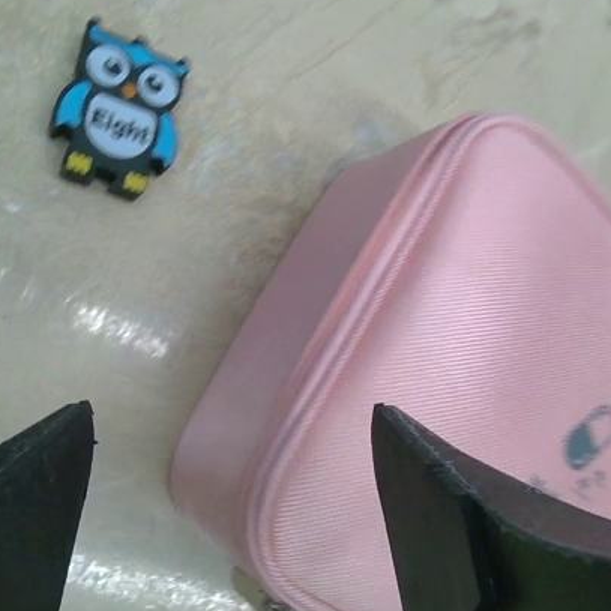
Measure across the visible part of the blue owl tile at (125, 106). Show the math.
Real span ≈ 6.5 cm
Opposite edges: (96, 178), (149, 47)
Span in the image = √((149 − 96)² + (178 − 47)²) = 141 px
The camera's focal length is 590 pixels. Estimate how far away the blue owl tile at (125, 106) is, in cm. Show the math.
Distance from the camera = focal length × real span ÷ span in the image = 590 × 6.5 ÷ 141 = 27.2 cm
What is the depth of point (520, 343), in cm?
23.7
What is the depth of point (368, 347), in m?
0.213
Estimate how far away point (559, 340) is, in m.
0.247
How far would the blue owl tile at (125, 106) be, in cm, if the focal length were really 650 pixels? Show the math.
Distance from the camera = focal length × real span ÷ span in the image = 650 × 6.5 ÷ 141 = 30.0 cm
